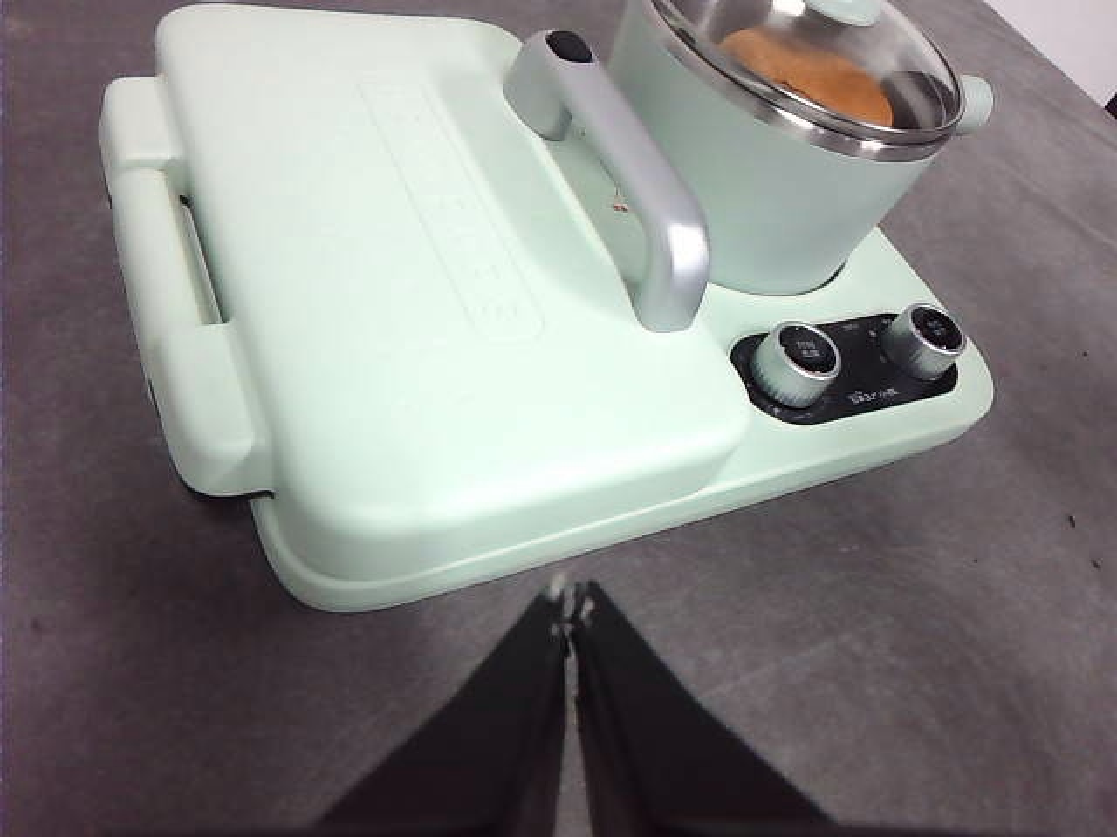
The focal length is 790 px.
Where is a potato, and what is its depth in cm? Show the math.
Position in the image: (808, 74)
Edge pixels: (725, 38), (891, 105)
Size in pixels = √((891 - 725)² + (105 - 38)²) = 179 px
Physical size ≈ 8.1 cm
Distance from the camera = focal length · physical size / size in pixels = 790 · 8.1 / 179 = 35.7 cm
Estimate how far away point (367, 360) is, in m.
0.246
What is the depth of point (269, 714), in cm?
26.2
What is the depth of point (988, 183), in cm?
65.3
